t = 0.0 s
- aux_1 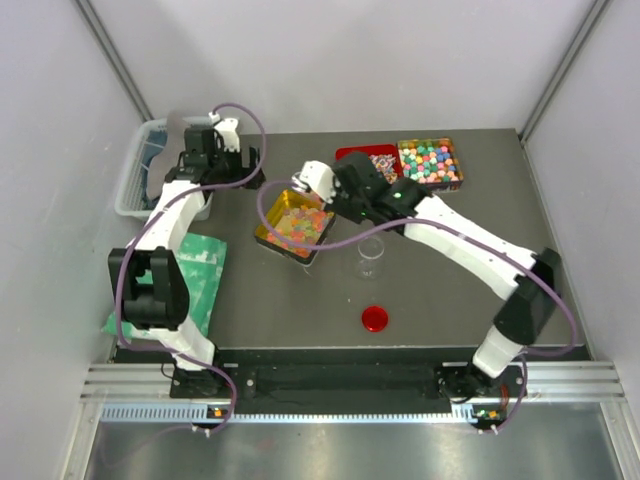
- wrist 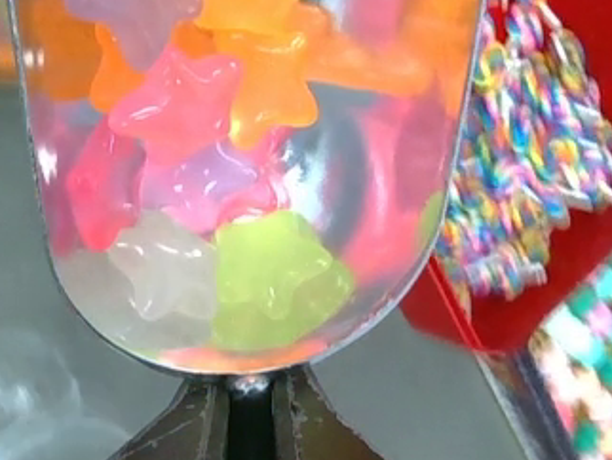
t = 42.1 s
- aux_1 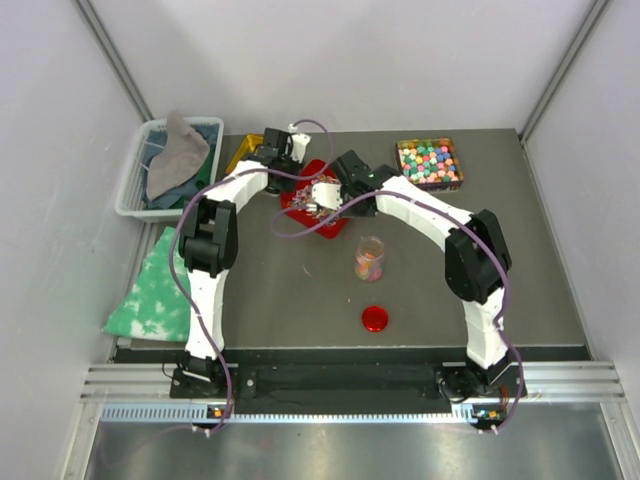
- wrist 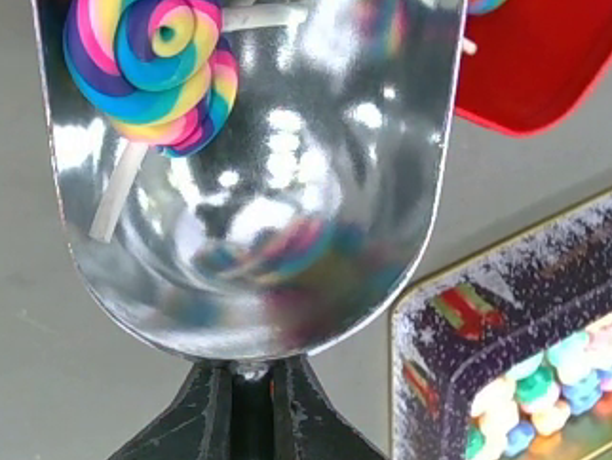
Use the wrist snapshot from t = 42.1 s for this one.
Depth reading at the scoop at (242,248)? 12.3 cm
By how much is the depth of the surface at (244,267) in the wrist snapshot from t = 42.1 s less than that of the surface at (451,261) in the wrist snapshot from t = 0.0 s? 30.6 cm
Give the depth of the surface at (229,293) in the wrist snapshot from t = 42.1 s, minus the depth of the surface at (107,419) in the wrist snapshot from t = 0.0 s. -23.6 cm
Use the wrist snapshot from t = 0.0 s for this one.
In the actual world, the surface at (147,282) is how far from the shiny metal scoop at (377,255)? 3.7 cm
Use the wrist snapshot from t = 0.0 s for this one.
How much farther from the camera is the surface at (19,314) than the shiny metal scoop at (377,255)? 21.2 cm
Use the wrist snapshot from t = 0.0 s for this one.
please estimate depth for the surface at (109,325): 11.1 cm
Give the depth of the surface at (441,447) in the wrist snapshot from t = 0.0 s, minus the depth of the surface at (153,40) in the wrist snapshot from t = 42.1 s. 36.4 cm
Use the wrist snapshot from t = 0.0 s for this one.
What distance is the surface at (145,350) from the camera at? 11.0 cm
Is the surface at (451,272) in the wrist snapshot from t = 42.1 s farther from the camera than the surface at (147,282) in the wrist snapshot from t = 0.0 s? yes
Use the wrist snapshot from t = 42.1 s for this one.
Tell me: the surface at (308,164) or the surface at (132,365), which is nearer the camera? the surface at (308,164)
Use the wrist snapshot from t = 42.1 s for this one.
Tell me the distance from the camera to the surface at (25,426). 25.9 cm
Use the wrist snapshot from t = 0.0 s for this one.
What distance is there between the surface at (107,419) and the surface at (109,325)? 26.8 cm
